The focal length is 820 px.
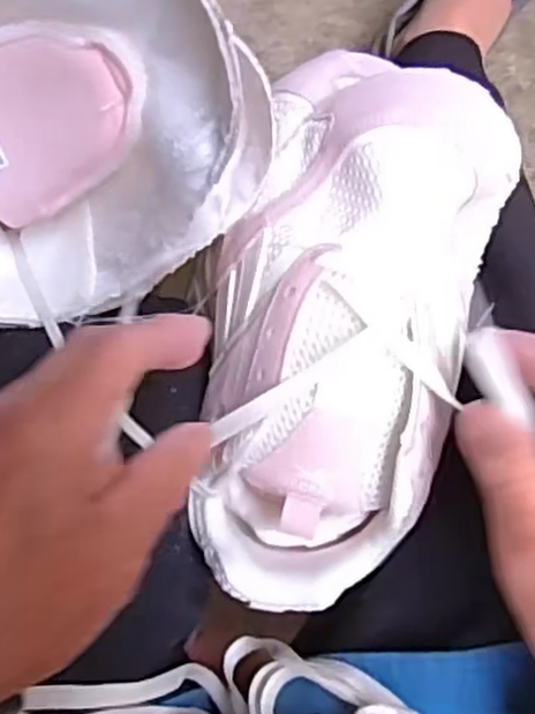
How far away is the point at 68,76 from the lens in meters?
0.308

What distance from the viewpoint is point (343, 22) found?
0.724m

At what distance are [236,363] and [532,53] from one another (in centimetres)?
55.7

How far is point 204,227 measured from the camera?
32.3 cm

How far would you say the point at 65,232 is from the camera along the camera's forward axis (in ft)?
1.249

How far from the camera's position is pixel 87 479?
235mm

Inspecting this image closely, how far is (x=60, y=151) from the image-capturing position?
0.333 metres

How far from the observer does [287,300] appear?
317mm

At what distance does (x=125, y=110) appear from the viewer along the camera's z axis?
1.018ft

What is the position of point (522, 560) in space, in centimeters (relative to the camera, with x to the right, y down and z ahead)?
(8.0, 6.3, 27.0)

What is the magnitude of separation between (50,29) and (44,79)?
0.021 meters

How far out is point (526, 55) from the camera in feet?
2.450

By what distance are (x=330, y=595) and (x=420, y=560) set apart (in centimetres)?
4.1

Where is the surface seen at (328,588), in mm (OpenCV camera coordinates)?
(24, 97, 359)

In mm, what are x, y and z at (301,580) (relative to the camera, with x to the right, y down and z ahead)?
(13, 94, 357)
